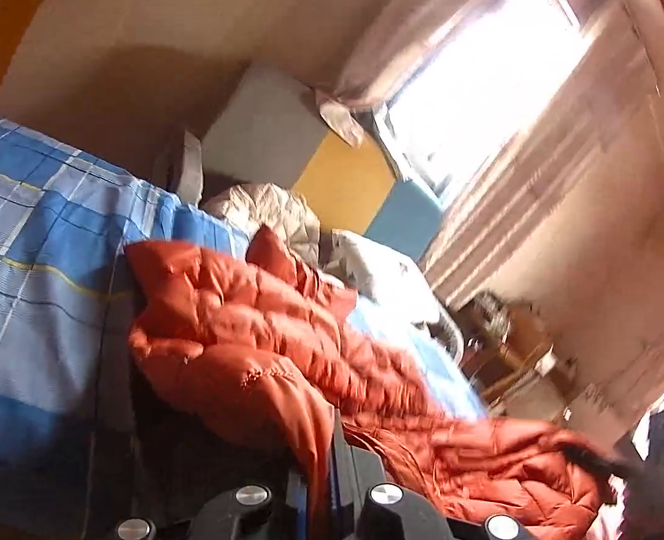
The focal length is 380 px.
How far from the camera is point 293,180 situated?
1329mm

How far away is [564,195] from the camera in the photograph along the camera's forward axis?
1946mm

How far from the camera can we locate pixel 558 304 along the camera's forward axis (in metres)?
2.774

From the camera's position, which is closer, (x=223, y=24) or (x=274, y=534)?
(x=274, y=534)

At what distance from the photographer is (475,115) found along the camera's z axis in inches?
68.02

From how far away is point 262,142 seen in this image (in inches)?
48.25

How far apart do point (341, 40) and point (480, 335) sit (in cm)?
181.4

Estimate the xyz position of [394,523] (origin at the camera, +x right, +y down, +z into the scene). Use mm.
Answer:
(14, 51, 64)

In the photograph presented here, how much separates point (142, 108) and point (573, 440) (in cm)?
160.0

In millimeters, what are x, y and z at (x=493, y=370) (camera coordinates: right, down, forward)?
(1038, 603, 2196)

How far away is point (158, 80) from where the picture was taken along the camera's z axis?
1.227 metres

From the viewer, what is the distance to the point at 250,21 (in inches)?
48.54

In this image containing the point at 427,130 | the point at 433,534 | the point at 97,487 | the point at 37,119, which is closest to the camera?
the point at 433,534

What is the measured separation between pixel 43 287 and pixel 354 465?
324mm

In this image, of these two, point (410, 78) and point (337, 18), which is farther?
point (410, 78)

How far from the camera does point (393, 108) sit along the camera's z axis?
1622mm

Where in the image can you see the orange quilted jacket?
(251, 342)

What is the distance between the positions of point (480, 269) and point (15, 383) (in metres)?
2.184
